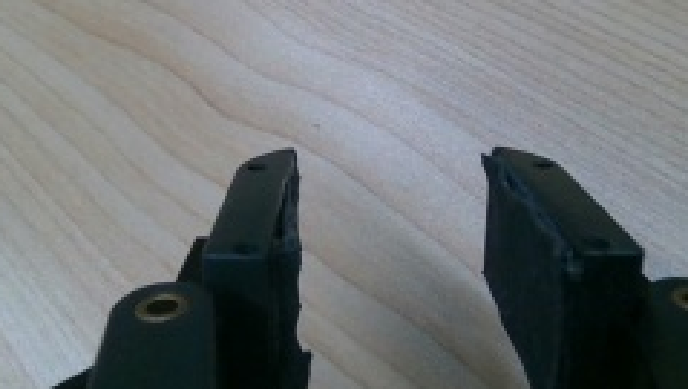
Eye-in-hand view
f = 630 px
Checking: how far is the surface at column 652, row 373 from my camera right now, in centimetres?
approximately 6.2 centimetres
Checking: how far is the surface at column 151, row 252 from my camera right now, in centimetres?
approximately 14.2 centimetres
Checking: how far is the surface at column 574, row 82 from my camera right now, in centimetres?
approximately 14.4 centimetres
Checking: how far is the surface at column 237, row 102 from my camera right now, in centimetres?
approximately 15.6 centimetres
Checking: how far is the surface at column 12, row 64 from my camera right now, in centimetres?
approximately 17.3 centimetres
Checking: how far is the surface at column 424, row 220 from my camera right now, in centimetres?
approximately 13.6 centimetres
